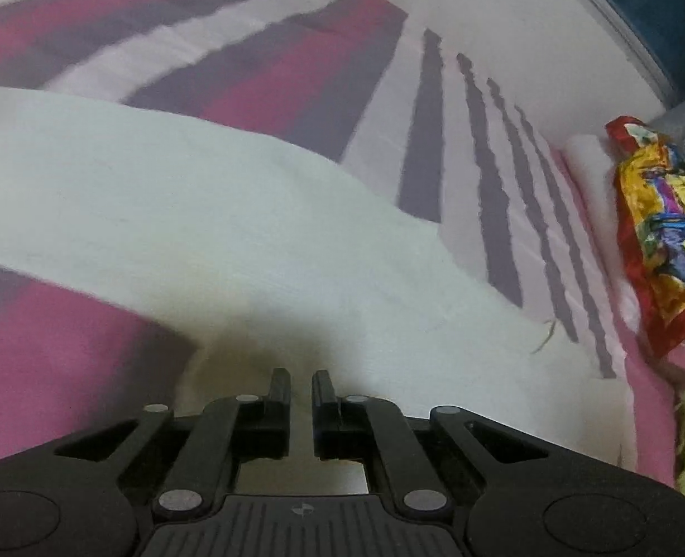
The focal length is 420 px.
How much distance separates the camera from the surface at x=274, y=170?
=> About 9.9 in
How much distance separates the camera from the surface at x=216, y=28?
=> About 13.9 in
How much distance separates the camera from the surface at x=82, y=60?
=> About 8.9 in
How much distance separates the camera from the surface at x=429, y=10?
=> About 35.7 in
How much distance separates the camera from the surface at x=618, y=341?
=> About 20.0 in
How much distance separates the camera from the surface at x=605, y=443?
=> About 13.1 in
